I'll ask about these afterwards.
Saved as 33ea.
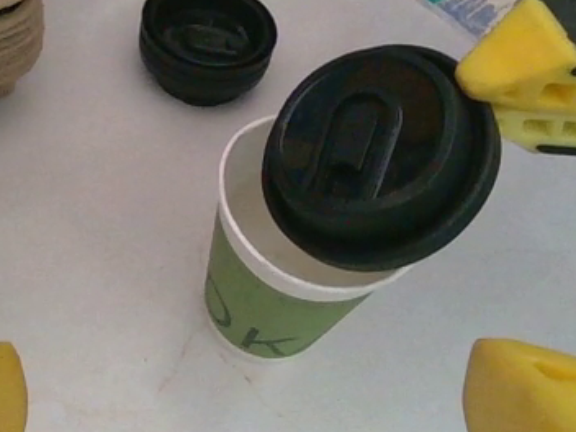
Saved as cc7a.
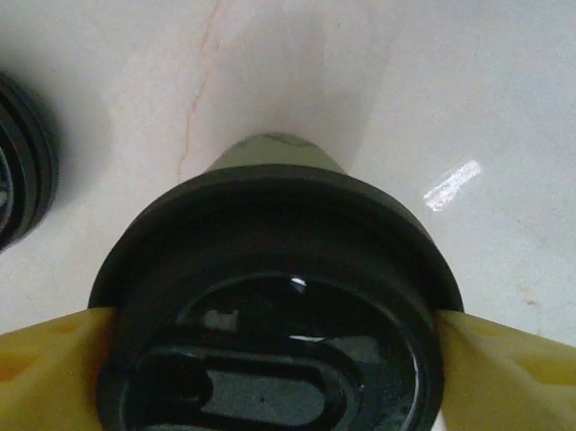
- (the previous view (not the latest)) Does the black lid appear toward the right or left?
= right
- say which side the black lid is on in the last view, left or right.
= left
